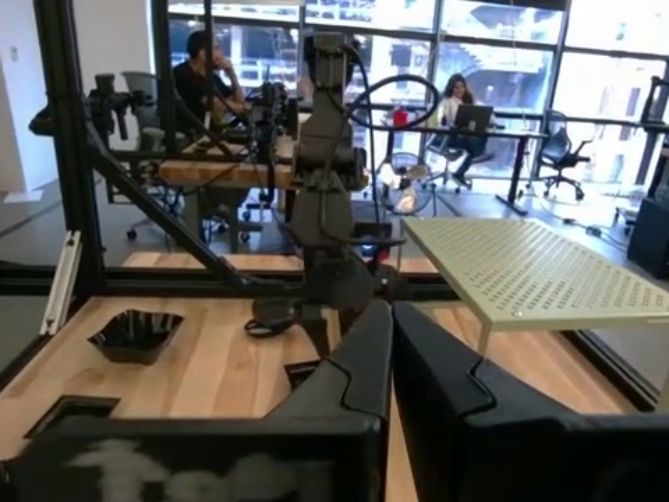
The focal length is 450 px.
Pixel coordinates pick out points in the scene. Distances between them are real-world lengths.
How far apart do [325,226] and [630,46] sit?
5226mm

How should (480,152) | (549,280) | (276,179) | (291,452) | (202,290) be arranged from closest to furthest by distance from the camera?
(291,452)
(549,280)
(202,290)
(276,179)
(480,152)

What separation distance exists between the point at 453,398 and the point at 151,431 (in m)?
0.04

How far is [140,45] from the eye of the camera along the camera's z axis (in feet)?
11.87

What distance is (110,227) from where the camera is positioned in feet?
10.21

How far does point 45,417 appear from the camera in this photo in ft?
1.52

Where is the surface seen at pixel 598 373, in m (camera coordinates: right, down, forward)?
(0.350, 0.161, 0.580)

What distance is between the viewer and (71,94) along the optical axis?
24.19 inches

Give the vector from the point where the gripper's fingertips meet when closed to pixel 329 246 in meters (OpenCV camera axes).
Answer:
(-0.021, -0.023, 0.358)

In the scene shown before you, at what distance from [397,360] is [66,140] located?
2.236ft

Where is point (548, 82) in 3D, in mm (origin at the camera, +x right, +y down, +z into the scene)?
(2124, -1669, 4363)

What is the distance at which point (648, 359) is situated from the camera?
7.279 ft

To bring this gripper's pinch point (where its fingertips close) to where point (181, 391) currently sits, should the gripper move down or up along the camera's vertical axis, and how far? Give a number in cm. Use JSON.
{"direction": "down", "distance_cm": 14.0}

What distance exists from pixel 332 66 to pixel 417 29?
4108 mm

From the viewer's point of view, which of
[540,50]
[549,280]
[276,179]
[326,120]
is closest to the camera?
[549,280]

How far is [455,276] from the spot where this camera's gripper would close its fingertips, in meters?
0.39

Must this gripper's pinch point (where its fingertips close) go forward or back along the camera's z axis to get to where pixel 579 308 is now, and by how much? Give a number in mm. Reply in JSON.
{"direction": "forward", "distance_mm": 312}

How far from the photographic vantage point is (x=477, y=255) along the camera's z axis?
543 millimetres

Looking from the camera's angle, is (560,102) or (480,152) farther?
(560,102)

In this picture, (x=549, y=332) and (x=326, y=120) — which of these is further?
(x=549, y=332)

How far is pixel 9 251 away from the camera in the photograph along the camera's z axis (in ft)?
9.56

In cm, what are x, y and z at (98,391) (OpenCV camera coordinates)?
(-26.1, 15.5, 51.4)

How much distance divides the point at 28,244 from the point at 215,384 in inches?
122.09

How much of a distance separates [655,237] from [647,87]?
2.09 metres

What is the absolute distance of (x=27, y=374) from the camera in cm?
53.6

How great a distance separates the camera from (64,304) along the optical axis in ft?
2.12

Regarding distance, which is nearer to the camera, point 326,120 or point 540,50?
point 326,120
